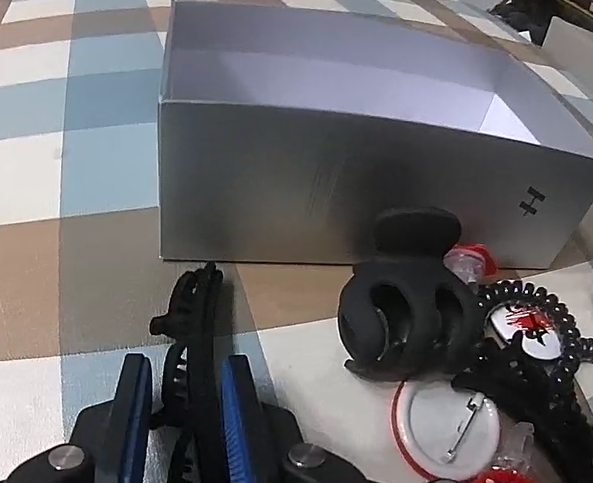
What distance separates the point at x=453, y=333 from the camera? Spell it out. One hundred thirty-three millimetres.
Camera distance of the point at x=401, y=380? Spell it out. One hundred forty-five millimetres.
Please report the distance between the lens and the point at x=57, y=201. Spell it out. One hundred sixty-nine millimetres.
